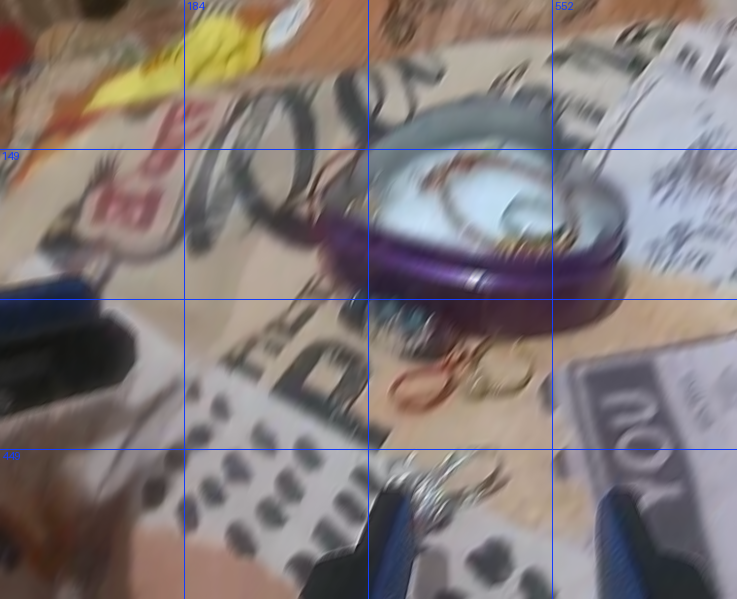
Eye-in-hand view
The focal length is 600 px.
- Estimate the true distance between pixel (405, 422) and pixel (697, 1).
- approximately 0.386 metres
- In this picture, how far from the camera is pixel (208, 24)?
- approximately 0.611 metres
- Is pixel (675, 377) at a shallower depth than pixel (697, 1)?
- yes
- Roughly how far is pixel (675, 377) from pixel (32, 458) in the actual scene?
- approximately 0.223 metres
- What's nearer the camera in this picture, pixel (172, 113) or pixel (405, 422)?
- pixel (405, 422)
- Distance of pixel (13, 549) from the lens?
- approximately 0.166 metres
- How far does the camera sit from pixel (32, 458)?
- approximately 0.189 metres
